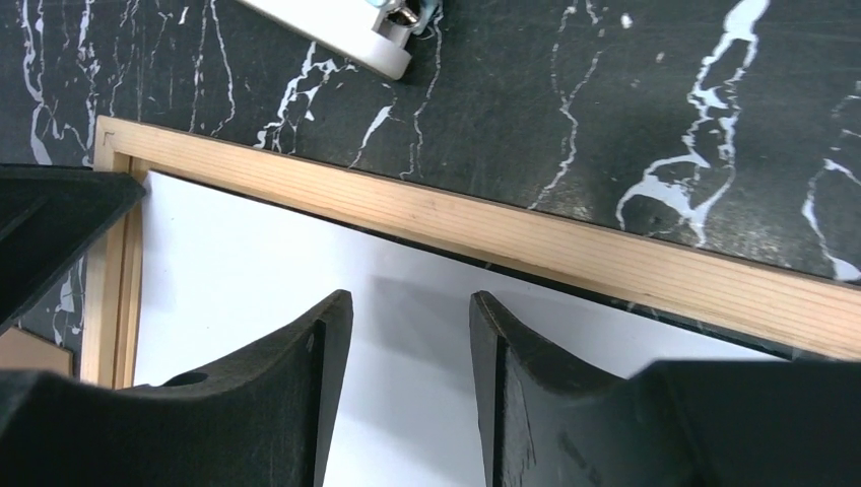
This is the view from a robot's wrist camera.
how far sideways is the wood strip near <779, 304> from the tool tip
Right by 9.9 cm

